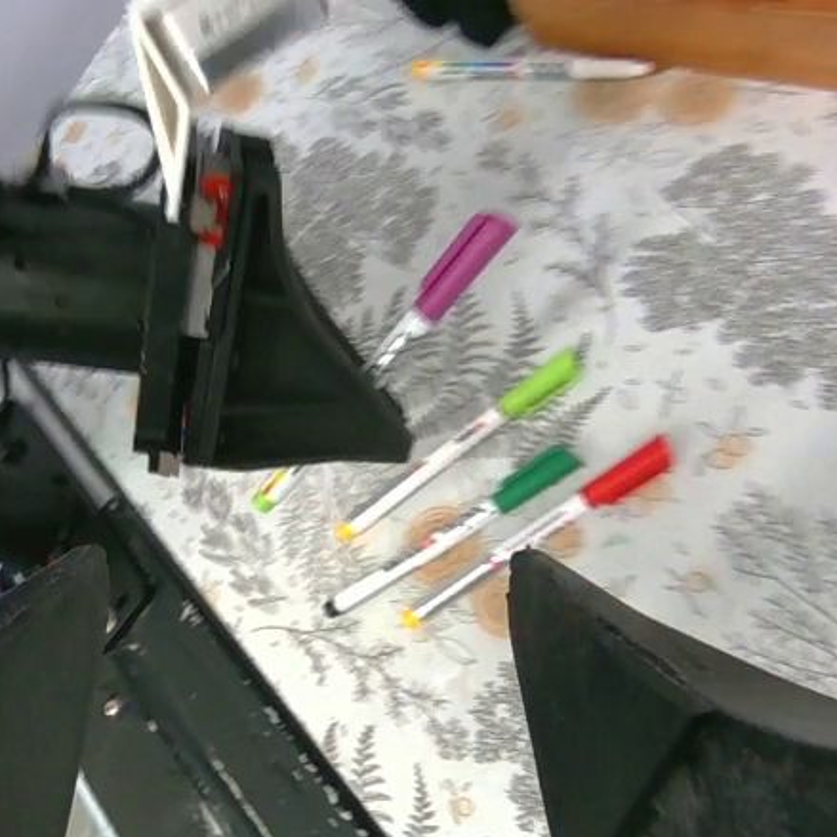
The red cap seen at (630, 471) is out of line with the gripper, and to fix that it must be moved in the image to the left.
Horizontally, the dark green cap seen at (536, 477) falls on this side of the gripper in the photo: right
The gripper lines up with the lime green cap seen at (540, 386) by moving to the right.
